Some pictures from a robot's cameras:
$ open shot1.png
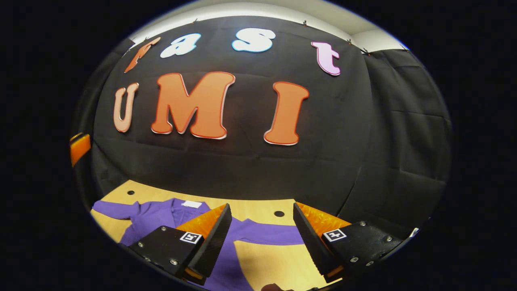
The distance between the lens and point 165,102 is 0.402 metres.
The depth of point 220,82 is 0.418 metres.
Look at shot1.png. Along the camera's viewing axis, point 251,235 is 0.389 metres out.
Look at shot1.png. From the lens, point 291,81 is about 0.456 metres away.
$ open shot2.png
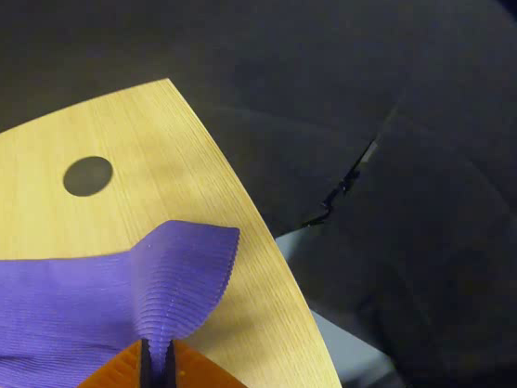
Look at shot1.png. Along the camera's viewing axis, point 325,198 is 0.715 metres out.
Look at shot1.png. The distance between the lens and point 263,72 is 0.430 metres.
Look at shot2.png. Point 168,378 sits 0.094 metres from the camera.
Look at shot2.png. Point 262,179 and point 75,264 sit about 0.476 metres from each other.
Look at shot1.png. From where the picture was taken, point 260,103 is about 0.476 metres away.
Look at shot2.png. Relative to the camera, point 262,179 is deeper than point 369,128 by 0.097 metres.
